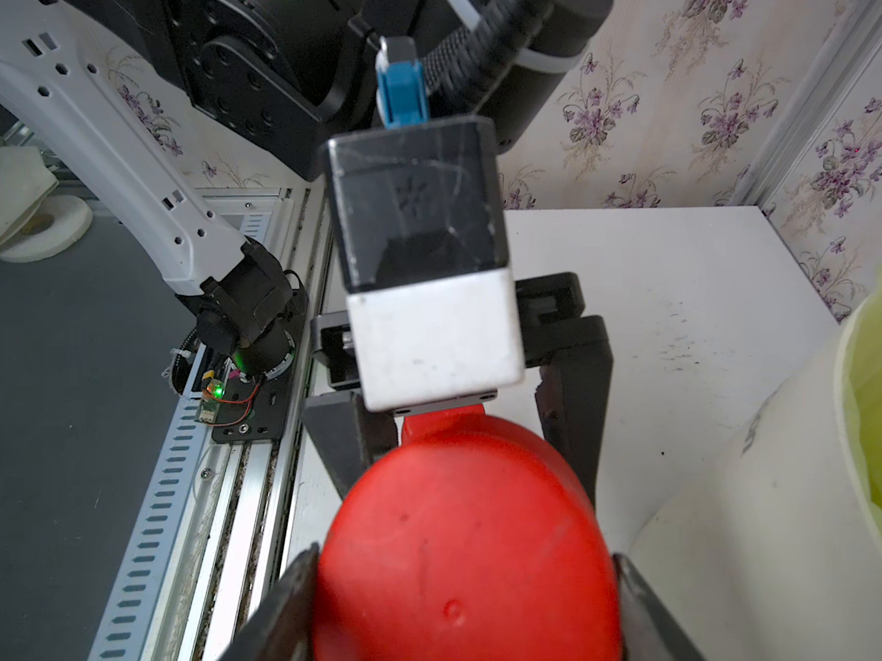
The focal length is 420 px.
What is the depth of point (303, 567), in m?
0.087
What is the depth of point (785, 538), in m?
0.168
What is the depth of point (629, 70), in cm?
59.3
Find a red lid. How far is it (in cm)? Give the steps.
Location: (464, 612)
Edge pixels: (320, 564), (612, 564)
Size in the image = 612 - 320 = 292 px
Physical size ~ 5.9 cm
Distance = focal length * physical size / size in the image = 420 * 5.9 / 292 = 8.5 cm
